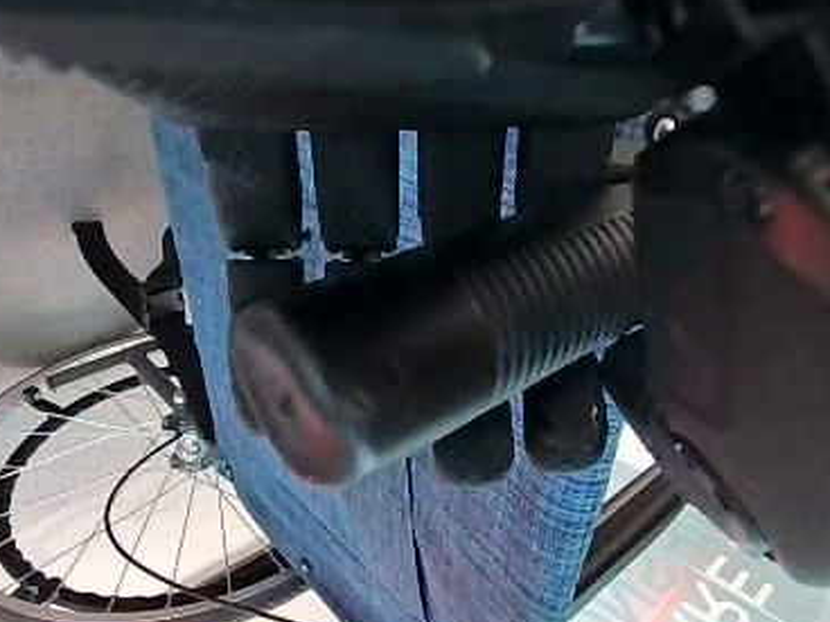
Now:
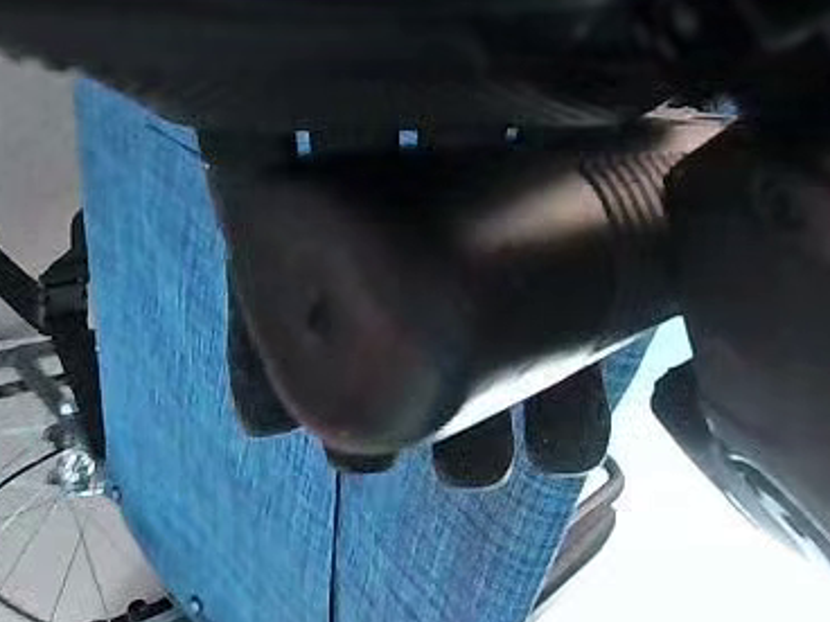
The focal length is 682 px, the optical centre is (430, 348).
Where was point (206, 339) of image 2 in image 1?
hidden
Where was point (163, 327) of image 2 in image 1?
hidden
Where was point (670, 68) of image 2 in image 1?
on the gripper
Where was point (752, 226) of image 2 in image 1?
on the gripper
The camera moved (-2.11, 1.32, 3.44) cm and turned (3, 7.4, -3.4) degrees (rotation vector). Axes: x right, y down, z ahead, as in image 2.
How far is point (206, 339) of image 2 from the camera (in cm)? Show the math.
Match in image 1: hidden, so can't triangulate
Estimated depth ≈ 34.9 cm
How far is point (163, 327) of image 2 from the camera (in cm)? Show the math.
Match in image 1: hidden, so can't triangulate
Estimated depth ≈ 38.0 cm
